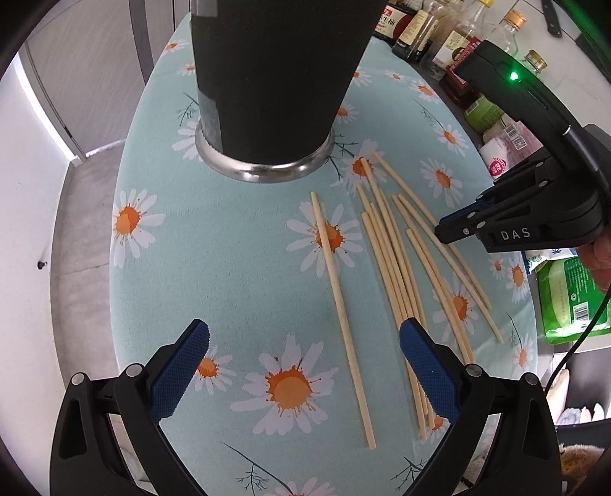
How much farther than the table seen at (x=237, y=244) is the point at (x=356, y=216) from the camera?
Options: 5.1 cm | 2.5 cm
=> 2.5 cm
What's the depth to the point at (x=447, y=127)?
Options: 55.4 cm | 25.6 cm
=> 25.6 cm
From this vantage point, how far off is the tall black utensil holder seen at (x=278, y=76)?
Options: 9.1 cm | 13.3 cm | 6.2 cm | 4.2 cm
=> 9.1 cm
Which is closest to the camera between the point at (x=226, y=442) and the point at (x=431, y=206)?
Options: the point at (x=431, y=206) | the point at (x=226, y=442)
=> the point at (x=226, y=442)
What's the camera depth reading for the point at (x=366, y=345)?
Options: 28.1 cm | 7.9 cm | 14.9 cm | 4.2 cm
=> 14.9 cm
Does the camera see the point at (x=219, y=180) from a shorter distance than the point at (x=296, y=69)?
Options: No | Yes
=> No
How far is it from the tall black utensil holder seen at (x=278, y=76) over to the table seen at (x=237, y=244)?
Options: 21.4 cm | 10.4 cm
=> 10.4 cm
